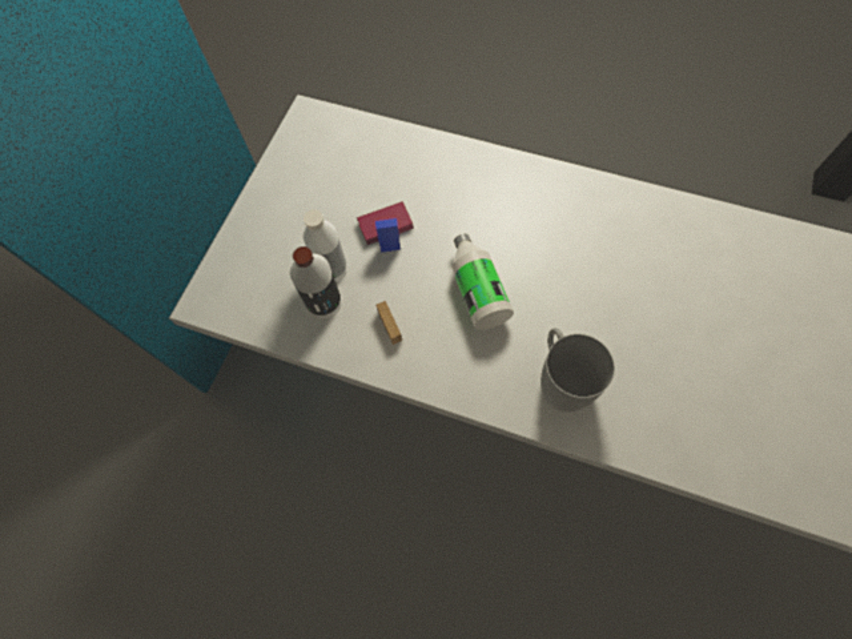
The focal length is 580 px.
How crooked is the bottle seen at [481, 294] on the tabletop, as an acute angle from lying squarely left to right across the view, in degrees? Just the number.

72

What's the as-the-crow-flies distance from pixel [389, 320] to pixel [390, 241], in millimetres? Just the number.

150

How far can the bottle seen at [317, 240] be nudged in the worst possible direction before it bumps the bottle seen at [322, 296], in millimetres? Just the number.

8

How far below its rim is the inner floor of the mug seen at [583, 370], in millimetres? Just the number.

113

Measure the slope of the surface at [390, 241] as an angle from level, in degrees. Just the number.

90

